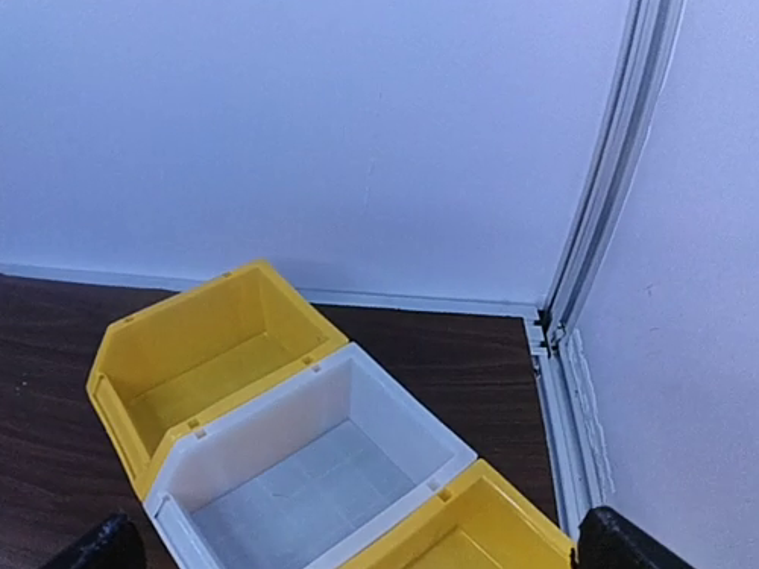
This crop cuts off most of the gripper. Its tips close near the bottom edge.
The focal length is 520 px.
The distance between the lens and the yellow bin seen at 196,354 is 0.425 m.
The white bin seen at 270,496 sits 0.279 m from the gripper's fingertips.
Lining my fingers up with the yellow bin seen at 196,354 takes a sideways move of 0.137 m left.
